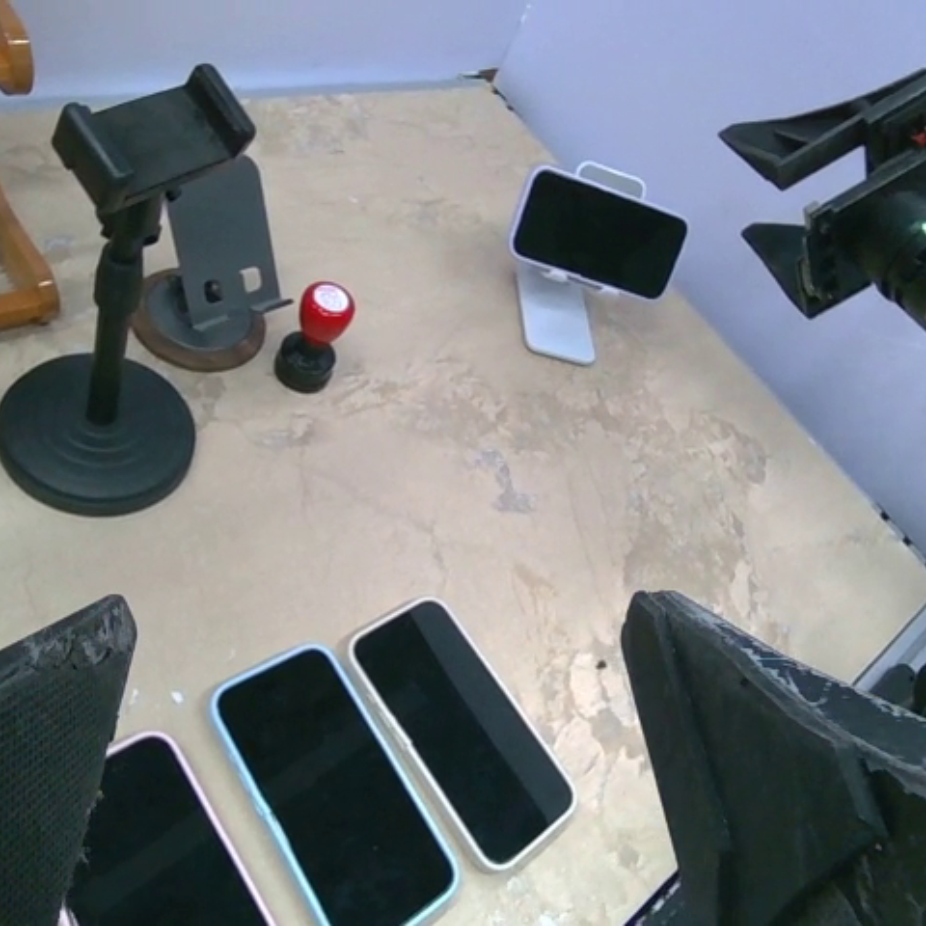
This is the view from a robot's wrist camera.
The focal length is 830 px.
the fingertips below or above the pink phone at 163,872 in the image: above
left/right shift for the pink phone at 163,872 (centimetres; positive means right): -11.7
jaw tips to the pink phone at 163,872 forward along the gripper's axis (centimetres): 3.6
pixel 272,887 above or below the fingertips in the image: below
